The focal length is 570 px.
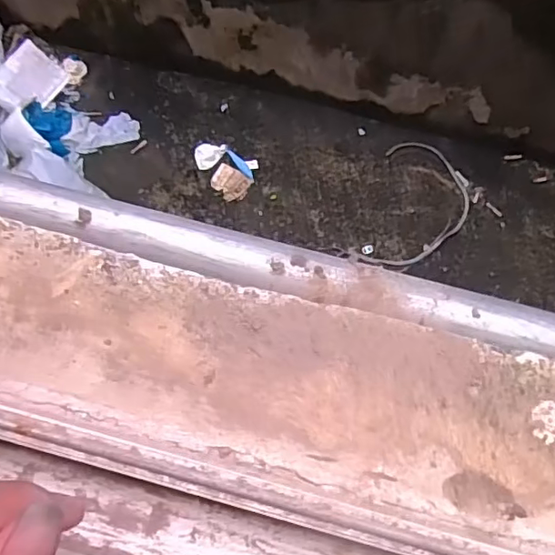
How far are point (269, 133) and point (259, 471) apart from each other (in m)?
1.247

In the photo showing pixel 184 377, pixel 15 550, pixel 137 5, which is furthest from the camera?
pixel 137 5

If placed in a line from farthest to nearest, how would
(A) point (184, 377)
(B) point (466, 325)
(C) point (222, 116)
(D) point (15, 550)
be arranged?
1. (C) point (222, 116)
2. (B) point (466, 325)
3. (A) point (184, 377)
4. (D) point (15, 550)

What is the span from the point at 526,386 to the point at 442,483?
68 millimetres

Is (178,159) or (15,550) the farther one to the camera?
(178,159)

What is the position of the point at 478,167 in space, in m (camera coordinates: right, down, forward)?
(0.491, -0.268, 1.388)

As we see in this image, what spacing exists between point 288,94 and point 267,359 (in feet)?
4.119

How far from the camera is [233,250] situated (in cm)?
55.4

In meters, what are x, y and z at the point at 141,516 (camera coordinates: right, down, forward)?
(-0.052, 0.092, 0.218)

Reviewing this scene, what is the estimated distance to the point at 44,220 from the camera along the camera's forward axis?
0.564 m

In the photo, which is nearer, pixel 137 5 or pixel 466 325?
pixel 466 325

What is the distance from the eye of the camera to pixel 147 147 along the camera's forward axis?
139.2 centimetres

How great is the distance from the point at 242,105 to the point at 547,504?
4.278 ft

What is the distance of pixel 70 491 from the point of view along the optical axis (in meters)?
0.219

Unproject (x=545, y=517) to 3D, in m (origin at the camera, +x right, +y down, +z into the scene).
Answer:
(0.116, 0.104, 0.246)

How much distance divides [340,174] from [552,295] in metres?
0.574

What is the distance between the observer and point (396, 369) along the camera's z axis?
27.6 cm

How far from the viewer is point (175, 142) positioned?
1395 millimetres

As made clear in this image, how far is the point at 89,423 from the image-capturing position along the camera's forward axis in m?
0.248

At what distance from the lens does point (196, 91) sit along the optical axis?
1428 millimetres

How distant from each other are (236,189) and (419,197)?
44.5 cm

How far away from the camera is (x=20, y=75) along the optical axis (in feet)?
4.594

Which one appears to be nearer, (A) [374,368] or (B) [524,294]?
(A) [374,368]
